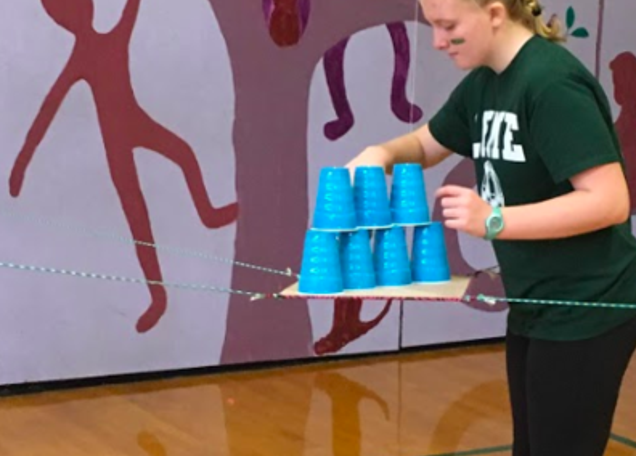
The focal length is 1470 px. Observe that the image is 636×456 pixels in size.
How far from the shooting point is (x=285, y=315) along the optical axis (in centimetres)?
558

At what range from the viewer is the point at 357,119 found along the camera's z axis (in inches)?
222

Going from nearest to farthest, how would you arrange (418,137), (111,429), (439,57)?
1. (418,137)
2. (111,429)
3. (439,57)

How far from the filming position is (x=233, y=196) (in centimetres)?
543

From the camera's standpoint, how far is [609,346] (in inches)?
102

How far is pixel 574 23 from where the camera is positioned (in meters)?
6.12

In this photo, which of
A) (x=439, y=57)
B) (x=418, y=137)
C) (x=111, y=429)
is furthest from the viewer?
(x=439, y=57)

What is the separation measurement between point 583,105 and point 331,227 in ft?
2.43

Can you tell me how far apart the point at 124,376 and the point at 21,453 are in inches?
36.0

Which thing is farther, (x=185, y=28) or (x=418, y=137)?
(x=185, y=28)

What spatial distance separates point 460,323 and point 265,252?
966mm

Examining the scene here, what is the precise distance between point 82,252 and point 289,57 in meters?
1.07

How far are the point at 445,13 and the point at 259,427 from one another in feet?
7.92

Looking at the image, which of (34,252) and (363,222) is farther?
(34,252)

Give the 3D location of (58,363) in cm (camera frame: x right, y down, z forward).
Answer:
(-92, 48, 521)

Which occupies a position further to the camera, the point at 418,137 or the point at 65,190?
the point at 65,190

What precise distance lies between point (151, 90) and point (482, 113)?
270 cm

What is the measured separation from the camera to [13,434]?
4661 mm

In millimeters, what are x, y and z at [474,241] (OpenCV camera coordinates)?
(643, 56, 6025)

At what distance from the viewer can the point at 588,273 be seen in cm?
259

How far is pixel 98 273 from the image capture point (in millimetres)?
5217

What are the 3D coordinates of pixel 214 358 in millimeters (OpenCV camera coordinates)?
(-385, 487, 5475)

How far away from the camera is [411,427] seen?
15.7ft
